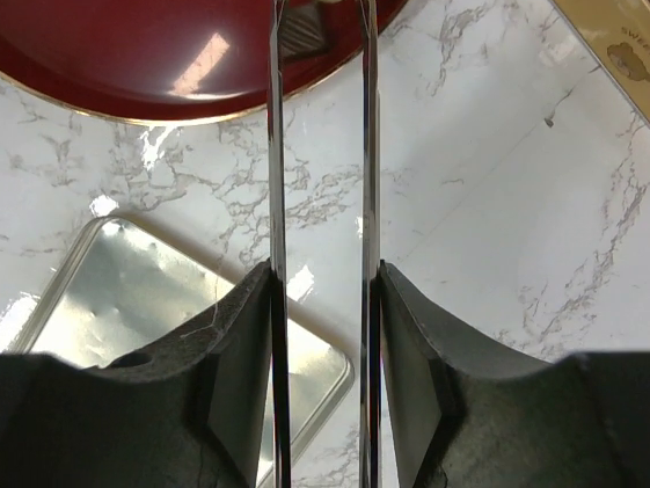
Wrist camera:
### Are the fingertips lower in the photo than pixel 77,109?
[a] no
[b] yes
[b] yes

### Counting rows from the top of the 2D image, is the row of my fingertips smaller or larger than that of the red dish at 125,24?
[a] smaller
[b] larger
[b] larger

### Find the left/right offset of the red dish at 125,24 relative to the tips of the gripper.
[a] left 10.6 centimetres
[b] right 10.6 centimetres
[a] left 10.6 centimetres

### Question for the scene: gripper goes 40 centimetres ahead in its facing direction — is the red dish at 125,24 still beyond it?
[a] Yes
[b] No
[b] No

